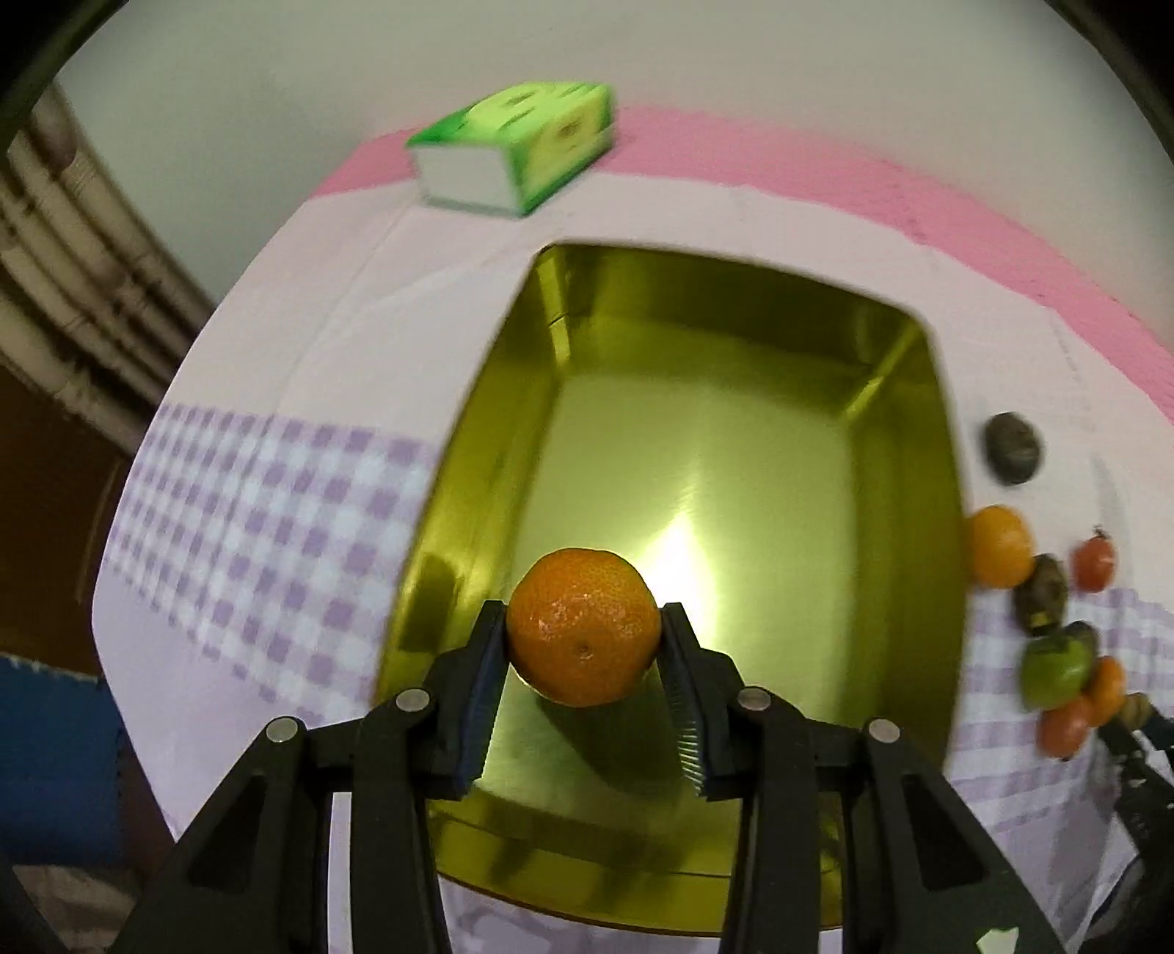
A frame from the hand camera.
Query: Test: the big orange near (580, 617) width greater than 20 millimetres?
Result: yes
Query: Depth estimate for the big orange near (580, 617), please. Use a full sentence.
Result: Measured from the camera, the big orange near (580, 617) is 100 millimetres away.
